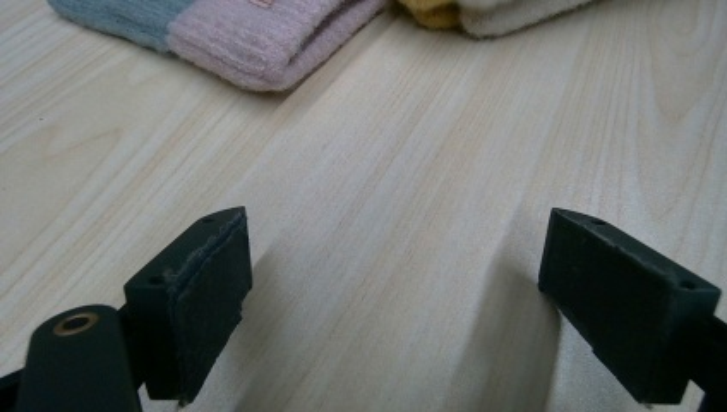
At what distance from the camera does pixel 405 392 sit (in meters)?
0.091

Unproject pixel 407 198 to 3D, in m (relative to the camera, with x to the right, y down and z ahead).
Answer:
(0.014, -0.003, 0.116)

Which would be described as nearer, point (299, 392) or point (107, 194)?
point (299, 392)

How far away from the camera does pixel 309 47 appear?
12.9cm

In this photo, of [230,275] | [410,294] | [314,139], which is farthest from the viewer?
[314,139]

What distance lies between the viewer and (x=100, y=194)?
0.116m

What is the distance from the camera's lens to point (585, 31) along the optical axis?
0.153 m

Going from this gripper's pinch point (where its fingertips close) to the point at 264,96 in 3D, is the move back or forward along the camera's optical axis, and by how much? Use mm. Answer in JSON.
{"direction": "forward", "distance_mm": 21}

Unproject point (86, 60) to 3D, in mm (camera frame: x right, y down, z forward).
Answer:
(-107, -56, 143)

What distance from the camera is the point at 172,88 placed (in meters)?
0.136

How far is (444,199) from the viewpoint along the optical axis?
116 millimetres

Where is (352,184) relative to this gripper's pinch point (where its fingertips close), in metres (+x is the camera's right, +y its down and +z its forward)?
(-0.013, -0.014, 0.005)

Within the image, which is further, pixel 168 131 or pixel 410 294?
pixel 168 131

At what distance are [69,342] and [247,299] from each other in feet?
0.164

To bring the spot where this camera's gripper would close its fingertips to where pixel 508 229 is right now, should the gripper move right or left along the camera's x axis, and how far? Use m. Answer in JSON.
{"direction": "right", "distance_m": 0.034}

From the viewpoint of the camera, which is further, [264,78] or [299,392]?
[264,78]

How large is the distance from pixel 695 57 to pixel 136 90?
0.216 metres

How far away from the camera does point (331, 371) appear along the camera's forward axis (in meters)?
0.093

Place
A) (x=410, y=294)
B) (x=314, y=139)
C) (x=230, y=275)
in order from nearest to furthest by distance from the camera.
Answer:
(x=230, y=275)
(x=410, y=294)
(x=314, y=139)

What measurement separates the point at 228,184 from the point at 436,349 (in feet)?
0.258

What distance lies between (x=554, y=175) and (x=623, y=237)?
0.169ft

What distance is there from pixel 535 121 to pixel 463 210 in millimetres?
46

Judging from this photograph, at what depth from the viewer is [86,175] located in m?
0.119

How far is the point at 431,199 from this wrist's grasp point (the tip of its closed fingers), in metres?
0.015

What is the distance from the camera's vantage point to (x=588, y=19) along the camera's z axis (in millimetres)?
157

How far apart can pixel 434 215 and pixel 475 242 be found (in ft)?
0.047

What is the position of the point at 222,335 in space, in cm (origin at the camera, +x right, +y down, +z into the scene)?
(-2.8, 2.6, 7.4)
